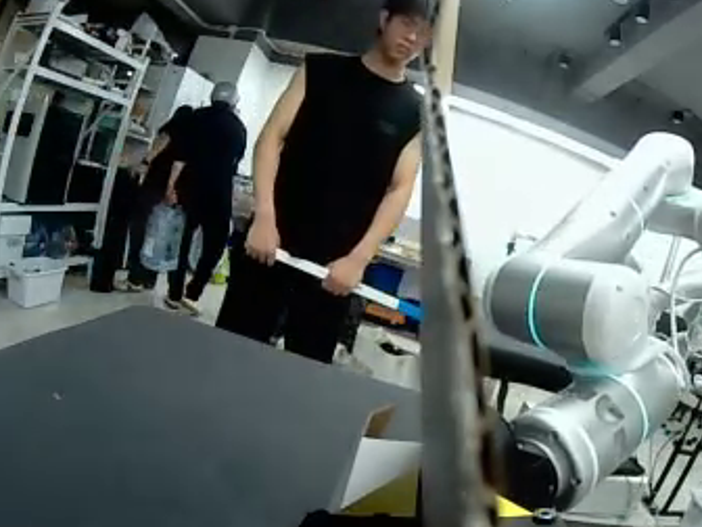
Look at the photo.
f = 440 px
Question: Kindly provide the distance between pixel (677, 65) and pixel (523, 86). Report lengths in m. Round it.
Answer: 1.7

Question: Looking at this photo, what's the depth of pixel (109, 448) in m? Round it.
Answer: 0.3

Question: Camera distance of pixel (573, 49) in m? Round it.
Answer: 3.7

